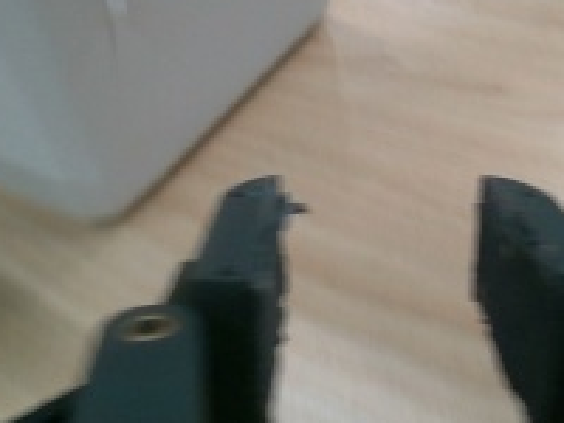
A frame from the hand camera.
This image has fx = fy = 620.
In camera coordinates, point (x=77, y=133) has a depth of 17.4cm.
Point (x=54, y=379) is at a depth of 16.9cm.
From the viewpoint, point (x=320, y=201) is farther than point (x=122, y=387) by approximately 13.9cm.
